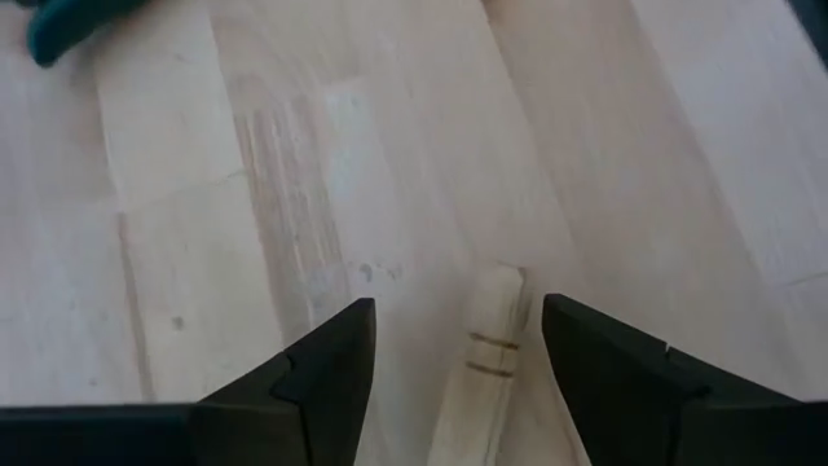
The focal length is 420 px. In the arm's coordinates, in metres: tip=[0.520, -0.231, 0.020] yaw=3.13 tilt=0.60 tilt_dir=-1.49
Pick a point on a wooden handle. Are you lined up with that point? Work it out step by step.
Wooden handle: at (475, 399)
Spot straight below the gripper: (454, 314)
Gap right in the picture ≈ 0.005 m
Gap up in the picture ≈ -0.023 m
Picture right, in the arm's axes = (cos(yaw), sin(yaw)) = (cos(3.13), sin(3.13)) = (-1.000, 0.012)
Picture up, in the arm's axes = (-sin(yaw), cos(yaw)) = (-0.012, -1.000)
Move = gap right · picture right + gap up · picture up = 0.005 · (-1.000, 0.012) + (-0.023) · (-0.012, -1.000) = (-0.005, 0.023) m
New position = tip + move = (0.520, -0.231) + (-0.005, 0.023) = (0.515, -0.208) m
Length of the move = √((-0.005)² + 0.023²) = 0.024 m
Lined up (within 0.02 m)? 0.024 ≥ 0.02, so no
